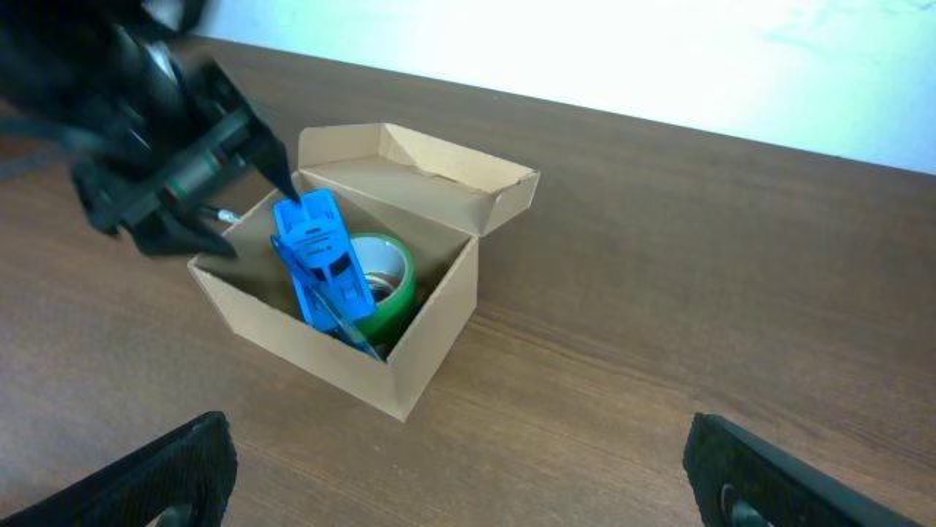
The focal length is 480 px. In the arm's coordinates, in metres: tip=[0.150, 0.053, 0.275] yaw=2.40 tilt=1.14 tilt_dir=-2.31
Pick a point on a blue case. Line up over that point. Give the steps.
Blue case: at (310, 224)
Where the gripper would land: below the image
Error right in the image ~ -0.132 m
Error up in the image ~ 0.249 m
Image right, in the arm's axes = (cos(yaw), sin(yaw)) = (cos(2.40), sin(2.40)) = (-0.737, 0.675)
Image up, in the arm's axes = (-sin(yaw), cos(yaw)) = (-0.675, -0.737)
Move = error right * image right + error up * image up = -0.132 * (-0.737, 0.675) + 0.249 * (-0.675, -0.737) = (-0.071, -0.273) m
Target = tip + move = (0.150, 0.053) + (-0.071, -0.273) = (0.079, -0.220) m
Length of the move = sqrt((-0.071)**2 + (-0.273)**2) = 0.282 m
Lined up before the move (within 0.02 m)? 0.282 >= 0.02, so no
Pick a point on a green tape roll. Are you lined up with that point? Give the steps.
Green tape roll: at (385, 258)
Where the gripper would land: below the image
Error right in the image ~ -0.074 m
Error up in the image ~ 0.250 m
Image right, in the arm's axes = (cos(yaw), sin(yaw)) = (cos(2.40), sin(2.40)) = (-0.737, 0.675)
Image up, in the arm's axes = (-sin(yaw), cos(yaw)) = (-0.675, -0.737)
Move = error right * image right + error up * image up = -0.074 * (-0.737, 0.675) + 0.250 * (-0.675, -0.737) = (-0.114, -0.234) m
Target = tip + move = (0.150, 0.053) + (-0.114, -0.234) = (0.036, -0.181) m
Length of the move = sqrt((-0.114)**2 + (-0.234)**2) = 0.260 m
Lined up (within 0.02 m)? 0.260 >= 0.02, so no
